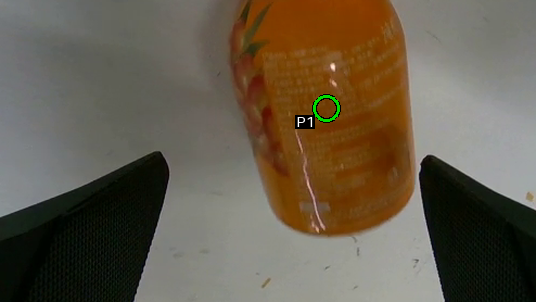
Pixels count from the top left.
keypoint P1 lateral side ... Right.
